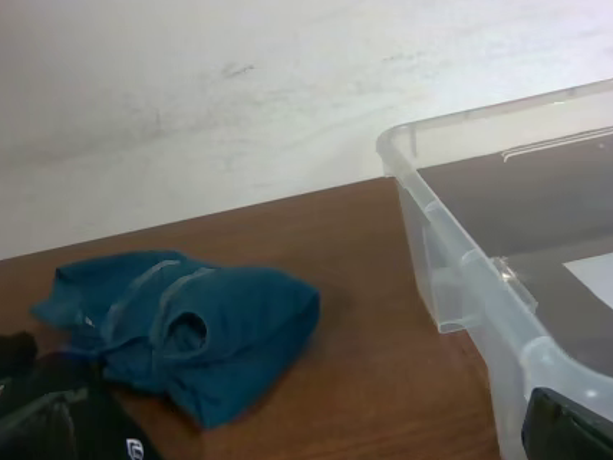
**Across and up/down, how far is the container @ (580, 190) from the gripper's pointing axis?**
22.9cm right and 5.1cm down

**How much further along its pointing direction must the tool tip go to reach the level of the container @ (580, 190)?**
about 29.6cm

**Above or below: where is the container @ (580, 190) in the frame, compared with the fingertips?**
above

